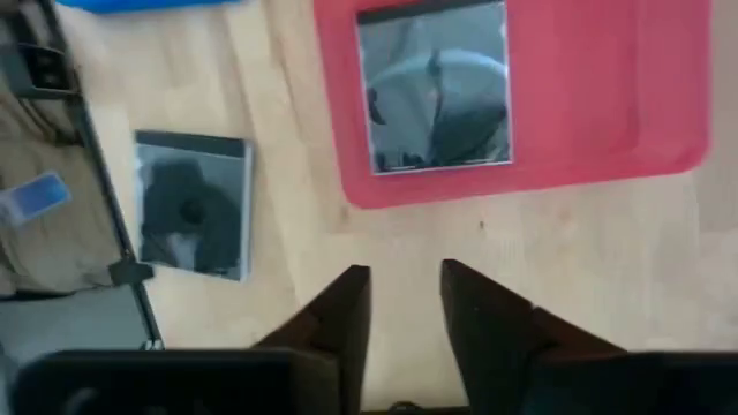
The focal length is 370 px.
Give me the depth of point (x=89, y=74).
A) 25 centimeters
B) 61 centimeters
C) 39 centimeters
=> C
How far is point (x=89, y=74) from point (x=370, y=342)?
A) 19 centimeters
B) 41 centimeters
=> B
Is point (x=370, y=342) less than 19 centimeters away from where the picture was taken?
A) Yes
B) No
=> B
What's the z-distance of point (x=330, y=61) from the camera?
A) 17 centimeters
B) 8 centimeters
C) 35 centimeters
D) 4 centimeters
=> C
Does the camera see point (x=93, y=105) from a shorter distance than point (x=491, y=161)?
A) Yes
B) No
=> B
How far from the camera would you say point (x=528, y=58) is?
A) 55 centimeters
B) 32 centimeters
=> B
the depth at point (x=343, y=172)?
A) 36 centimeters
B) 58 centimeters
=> A
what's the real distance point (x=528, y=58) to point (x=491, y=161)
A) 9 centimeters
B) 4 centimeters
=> A
